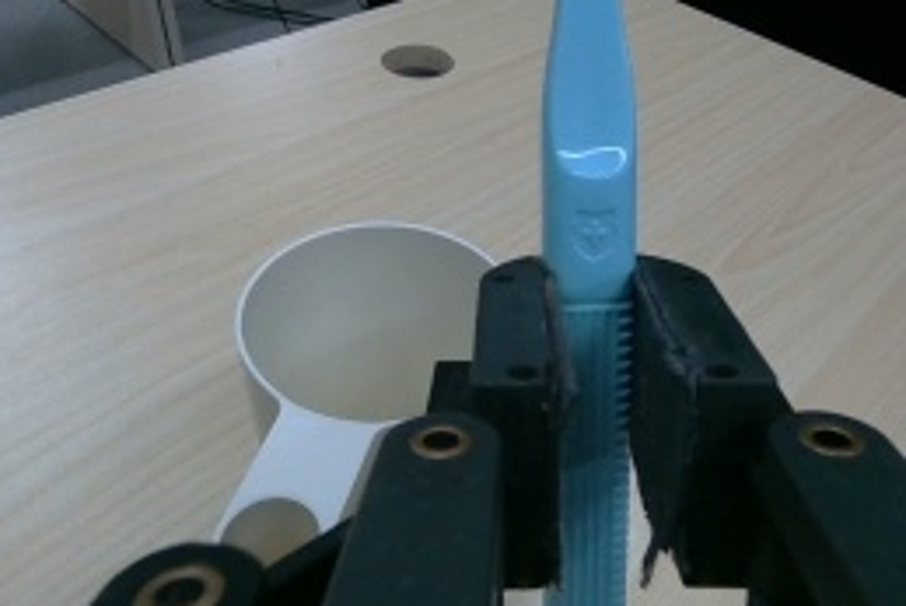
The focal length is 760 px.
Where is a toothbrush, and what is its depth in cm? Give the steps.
Pixel: (585, 75)
Edges: (550, 266), (631, 266)
Size in pixels = 631 - 550 = 81 px
Actual size ≈ 1.0 cm
Depth = focal length * actual size / size in pixels = 760 * 1.0 / 81 = 9.4 cm
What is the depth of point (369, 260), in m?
0.233
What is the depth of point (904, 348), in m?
0.357
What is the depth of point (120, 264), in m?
0.341
